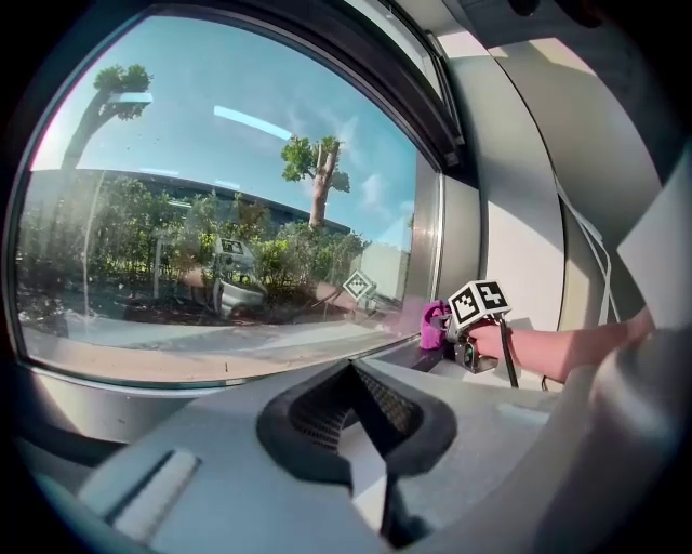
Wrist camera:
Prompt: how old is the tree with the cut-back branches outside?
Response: i can't tell a tree's age from this photo.

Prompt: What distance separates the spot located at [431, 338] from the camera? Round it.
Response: Seen from the camera, the spot located at [431, 338] lies at a depth of 0.35 m.

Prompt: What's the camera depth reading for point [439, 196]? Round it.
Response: Point [439, 196] is at a depth of 0.49 m.

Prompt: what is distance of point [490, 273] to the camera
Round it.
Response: Point [490, 273] appears at a camera distance of 0.40 m.

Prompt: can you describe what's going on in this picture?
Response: a fisheye view from a gripper beside a big window, with an arm reaching in at the right next to a cube with black and white markers, and trees and bushes outside under a blue sky.

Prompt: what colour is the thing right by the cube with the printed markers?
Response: it's a bright pinkish purple.

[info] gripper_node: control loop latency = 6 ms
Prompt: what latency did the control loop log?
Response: 6 ms

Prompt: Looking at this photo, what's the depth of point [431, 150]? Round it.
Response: The camera is separated from point [431, 150] by 0.41 m.

